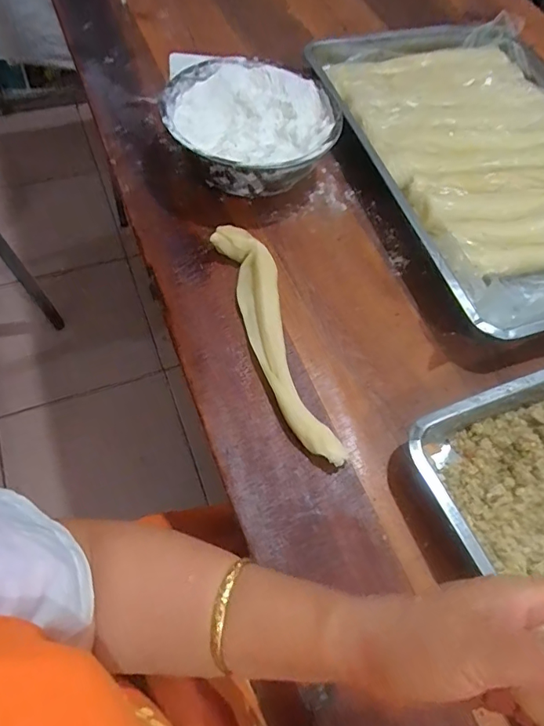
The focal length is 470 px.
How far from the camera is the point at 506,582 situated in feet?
0.79

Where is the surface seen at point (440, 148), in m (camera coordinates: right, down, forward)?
(0.239, -0.303, 0.663)

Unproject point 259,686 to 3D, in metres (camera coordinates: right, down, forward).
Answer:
(-0.011, 0.292, 0.423)

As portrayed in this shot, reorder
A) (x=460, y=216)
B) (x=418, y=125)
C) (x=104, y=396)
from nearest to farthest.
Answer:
(x=460, y=216) → (x=418, y=125) → (x=104, y=396)

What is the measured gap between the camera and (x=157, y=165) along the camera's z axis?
0.68 m

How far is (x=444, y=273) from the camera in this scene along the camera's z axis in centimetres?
52.7

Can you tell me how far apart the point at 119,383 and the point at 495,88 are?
1025 mm

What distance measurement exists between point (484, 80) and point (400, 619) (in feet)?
2.62

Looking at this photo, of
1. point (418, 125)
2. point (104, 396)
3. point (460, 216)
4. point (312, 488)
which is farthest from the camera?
point (104, 396)

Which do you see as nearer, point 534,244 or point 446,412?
point 446,412

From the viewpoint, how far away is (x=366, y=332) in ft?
1.75

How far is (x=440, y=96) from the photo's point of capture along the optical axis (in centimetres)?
72.2

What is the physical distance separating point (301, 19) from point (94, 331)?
93.2 centimetres

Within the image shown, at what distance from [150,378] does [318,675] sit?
3.387 feet

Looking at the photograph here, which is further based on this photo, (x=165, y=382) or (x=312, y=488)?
(x=165, y=382)

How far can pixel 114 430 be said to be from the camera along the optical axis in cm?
123.5

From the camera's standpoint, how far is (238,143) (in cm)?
61.5

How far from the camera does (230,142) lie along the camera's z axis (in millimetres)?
614

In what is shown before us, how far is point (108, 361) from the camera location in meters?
1.29

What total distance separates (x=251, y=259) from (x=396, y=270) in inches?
7.15

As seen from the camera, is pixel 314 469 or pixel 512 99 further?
pixel 512 99

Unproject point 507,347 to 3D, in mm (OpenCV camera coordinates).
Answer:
(267, -17, 533)

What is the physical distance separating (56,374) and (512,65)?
119.3 cm
